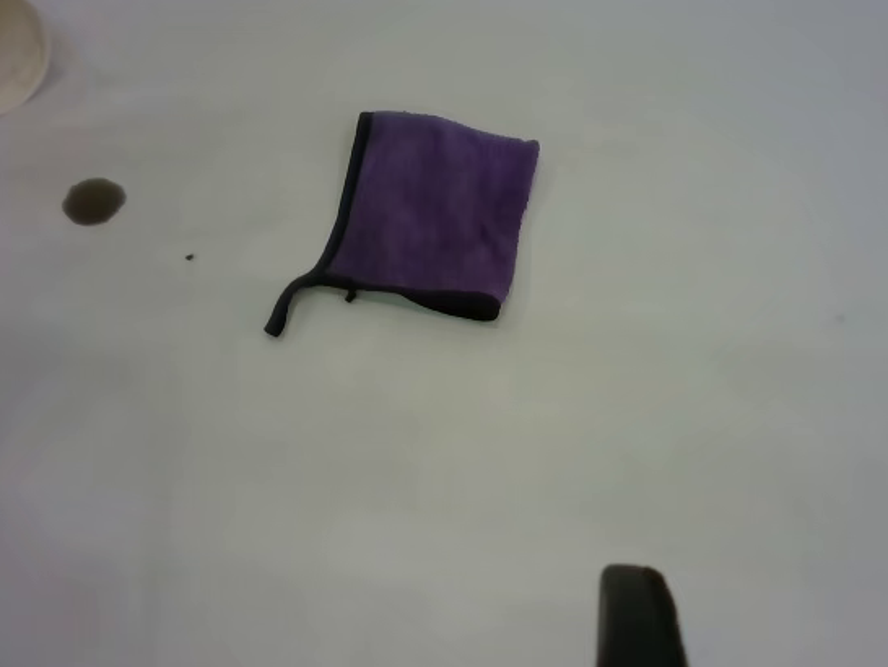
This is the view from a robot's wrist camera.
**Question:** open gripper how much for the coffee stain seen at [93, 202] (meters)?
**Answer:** I'd say 0.036 m.

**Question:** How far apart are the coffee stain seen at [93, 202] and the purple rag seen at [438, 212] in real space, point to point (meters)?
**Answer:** Looks like 0.204 m.

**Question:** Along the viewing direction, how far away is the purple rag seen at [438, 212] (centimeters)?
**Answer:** Maybe 57.3 cm.

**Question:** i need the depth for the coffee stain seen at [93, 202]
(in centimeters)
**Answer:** Maybe 58.7 cm.

